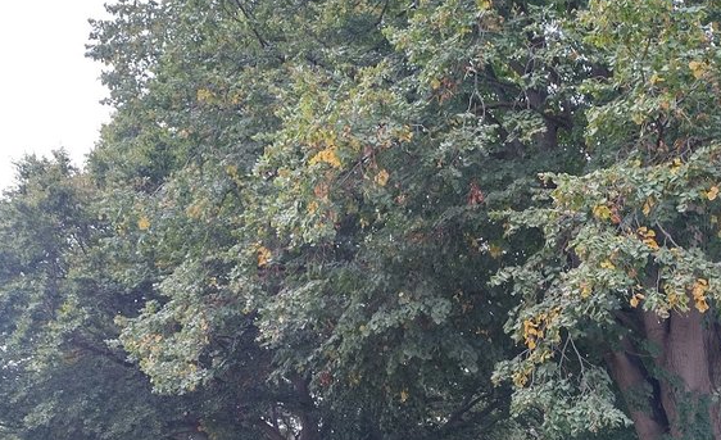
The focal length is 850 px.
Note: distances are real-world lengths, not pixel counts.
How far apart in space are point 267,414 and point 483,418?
389 centimetres

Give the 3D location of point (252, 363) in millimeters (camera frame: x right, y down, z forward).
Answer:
(-1591, 2109, 12401)

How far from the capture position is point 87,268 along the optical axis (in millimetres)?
13952

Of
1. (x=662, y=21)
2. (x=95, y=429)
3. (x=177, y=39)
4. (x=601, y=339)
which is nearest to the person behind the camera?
(x=662, y=21)

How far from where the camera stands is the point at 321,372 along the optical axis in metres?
10.1

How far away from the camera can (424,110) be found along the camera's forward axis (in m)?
7.94

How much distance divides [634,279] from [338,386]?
545 centimetres

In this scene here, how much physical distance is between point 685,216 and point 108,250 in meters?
8.64

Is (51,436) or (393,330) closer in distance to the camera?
(393,330)

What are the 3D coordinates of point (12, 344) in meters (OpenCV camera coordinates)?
(-5.69, 2.03, 13.77)

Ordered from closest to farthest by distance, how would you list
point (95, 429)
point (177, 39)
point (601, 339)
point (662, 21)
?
point (662, 21)
point (601, 339)
point (177, 39)
point (95, 429)

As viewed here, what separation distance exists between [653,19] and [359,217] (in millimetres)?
3623

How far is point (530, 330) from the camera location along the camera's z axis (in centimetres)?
661

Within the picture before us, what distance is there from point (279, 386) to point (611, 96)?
864cm

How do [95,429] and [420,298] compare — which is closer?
[420,298]

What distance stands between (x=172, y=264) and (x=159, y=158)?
2.00 meters

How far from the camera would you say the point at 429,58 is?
7725mm

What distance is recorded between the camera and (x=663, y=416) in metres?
8.80

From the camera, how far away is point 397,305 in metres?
8.54

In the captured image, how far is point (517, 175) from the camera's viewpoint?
8.07 metres

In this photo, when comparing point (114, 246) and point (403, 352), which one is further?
point (114, 246)

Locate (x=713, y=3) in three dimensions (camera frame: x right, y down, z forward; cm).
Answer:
(295, -181, 710)

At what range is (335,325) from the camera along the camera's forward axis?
9.31 meters
